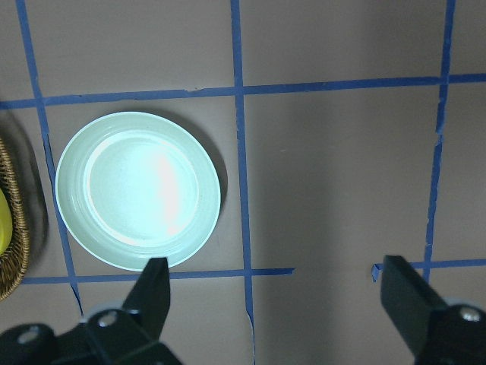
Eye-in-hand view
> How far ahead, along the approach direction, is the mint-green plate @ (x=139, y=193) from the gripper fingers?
around 28.1 cm
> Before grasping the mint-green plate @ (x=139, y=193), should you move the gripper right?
no
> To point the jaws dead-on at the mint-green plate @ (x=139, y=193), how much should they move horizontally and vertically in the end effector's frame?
15.5 cm to the left; 3.6 cm down
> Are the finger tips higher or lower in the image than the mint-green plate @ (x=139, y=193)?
lower
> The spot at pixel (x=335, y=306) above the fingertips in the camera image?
no
